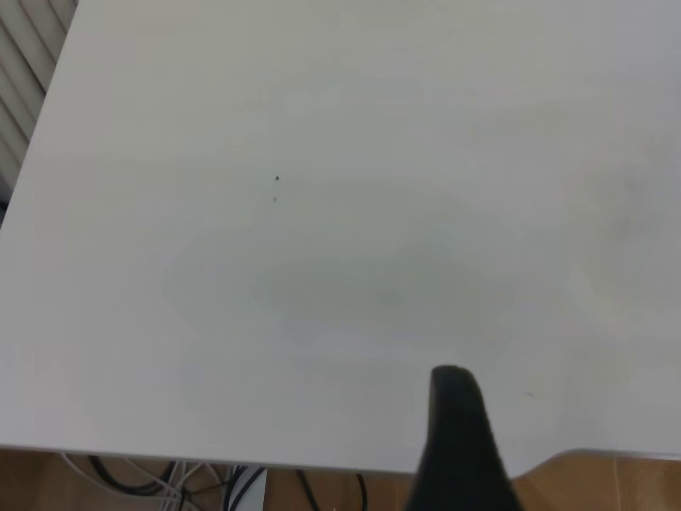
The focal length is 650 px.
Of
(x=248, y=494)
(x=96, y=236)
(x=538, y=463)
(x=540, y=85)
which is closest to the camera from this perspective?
(x=538, y=463)

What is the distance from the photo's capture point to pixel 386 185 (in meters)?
0.56

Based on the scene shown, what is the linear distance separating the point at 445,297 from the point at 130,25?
1.363 ft

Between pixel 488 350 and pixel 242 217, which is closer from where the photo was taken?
pixel 488 350

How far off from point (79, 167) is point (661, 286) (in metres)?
0.50

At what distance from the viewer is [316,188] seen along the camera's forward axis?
564mm

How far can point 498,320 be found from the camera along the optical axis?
1.667ft

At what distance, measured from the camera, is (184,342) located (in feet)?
1.66

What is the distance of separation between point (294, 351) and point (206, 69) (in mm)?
296

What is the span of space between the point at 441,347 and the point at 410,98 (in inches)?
9.49

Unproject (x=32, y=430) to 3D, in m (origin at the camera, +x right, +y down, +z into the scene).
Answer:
(-0.230, 0.122, 0.481)

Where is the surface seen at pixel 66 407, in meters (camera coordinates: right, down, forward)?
(-0.208, 0.107, 0.488)

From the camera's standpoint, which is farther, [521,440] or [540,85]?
[540,85]

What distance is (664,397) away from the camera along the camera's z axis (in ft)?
1.57

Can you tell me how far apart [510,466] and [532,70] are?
362mm

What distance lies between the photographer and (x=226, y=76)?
2.035 feet

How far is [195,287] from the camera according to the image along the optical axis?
20.72 inches

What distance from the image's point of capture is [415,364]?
0.49m

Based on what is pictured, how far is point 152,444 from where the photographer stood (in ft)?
1.56

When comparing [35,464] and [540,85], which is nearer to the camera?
[540,85]

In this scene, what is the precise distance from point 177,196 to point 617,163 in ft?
1.25

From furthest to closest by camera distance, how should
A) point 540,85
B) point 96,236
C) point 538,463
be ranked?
point 540,85, point 96,236, point 538,463

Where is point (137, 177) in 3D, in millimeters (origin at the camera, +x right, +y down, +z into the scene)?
(-184, -75, 573)
